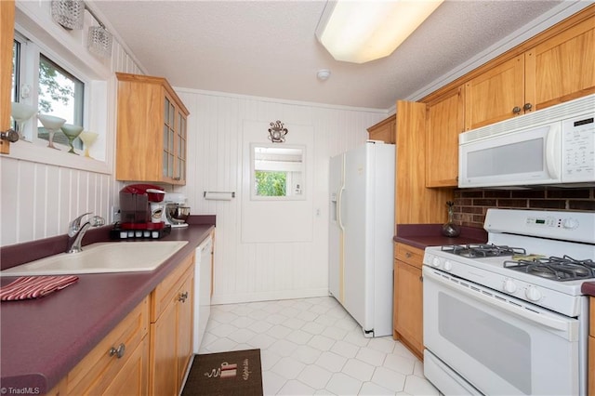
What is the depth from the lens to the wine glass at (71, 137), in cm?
144.8
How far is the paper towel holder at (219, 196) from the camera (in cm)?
280.7
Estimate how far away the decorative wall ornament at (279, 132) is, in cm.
298.6
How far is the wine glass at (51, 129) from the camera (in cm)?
127.8
